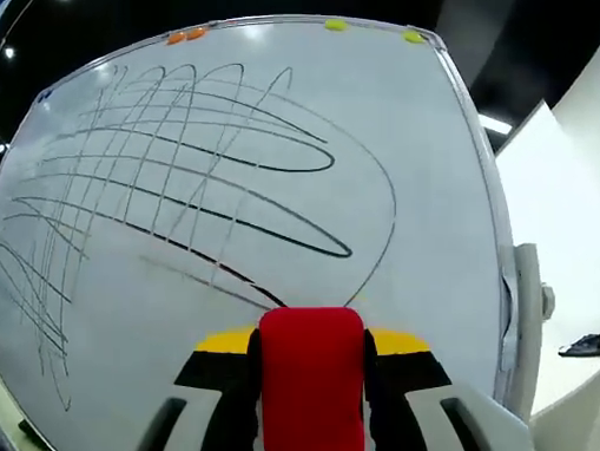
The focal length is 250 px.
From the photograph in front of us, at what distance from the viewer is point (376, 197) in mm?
160

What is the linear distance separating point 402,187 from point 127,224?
205 mm

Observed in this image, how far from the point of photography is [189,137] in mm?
184

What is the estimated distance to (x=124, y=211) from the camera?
0.161 m

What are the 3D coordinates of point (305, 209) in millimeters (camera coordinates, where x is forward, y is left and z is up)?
(157, -4, 10)

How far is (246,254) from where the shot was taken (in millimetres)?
147

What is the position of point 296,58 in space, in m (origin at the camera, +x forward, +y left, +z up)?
(0.222, 0.005, 0.177)

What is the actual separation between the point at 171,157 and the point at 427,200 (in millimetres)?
198

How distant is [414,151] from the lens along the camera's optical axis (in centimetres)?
17.4

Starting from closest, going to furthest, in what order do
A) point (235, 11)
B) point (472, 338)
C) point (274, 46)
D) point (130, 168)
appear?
point (472, 338), point (130, 168), point (274, 46), point (235, 11)

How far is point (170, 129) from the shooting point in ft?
0.623

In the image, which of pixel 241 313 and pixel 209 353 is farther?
pixel 241 313

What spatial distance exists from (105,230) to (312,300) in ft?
0.559

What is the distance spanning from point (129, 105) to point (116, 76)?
0.126 m

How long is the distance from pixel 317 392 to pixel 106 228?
190 mm

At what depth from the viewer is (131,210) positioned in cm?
16.2

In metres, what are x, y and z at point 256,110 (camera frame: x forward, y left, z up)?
(0.192, 0.037, 0.096)

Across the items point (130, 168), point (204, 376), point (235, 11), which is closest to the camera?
point (204, 376)

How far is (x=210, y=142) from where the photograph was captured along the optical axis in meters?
0.181

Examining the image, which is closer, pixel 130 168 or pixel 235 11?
pixel 130 168

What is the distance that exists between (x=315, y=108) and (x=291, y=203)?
9.2cm

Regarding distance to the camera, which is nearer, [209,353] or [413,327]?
[209,353]

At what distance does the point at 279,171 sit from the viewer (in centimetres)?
16.8
